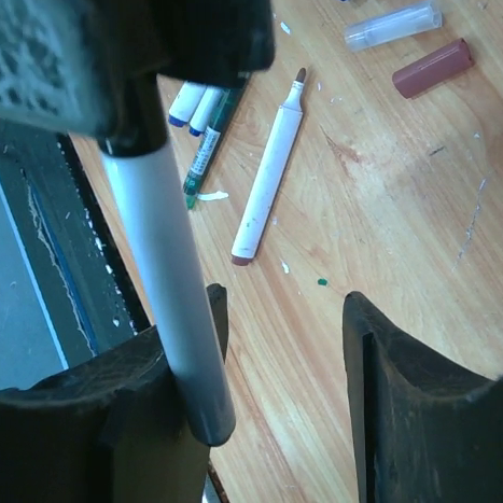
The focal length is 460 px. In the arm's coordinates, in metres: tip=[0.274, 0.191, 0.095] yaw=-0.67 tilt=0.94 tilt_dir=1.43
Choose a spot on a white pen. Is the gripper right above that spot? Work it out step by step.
White pen: at (282, 134)
Where the gripper would land: (391, 265)
Error right in the image: about -0.057 m
Error up in the image: about 0.064 m
Image right, in the arm's axes = (cos(yaw), sin(yaw)) = (cos(-0.67), sin(-0.67)) = (0.784, -0.621)
Image up, in the arm's axes = (-sin(yaw), cos(yaw)) = (0.621, 0.784)
Move = error right * image right + error up * image up = -0.057 * (0.784, -0.621) + 0.064 * (0.621, 0.784) = (-0.005, 0.086) m
New position = tip + move = (0.274, 0.191) + (-0.005, 0.086) = (0.269, 0.277) m
Distance to move = sqrt((-0.005)^2 + 0.086^2) = 0.086 m
Lined up (within 0.02 m)? 0.086 >= 0.02, so no
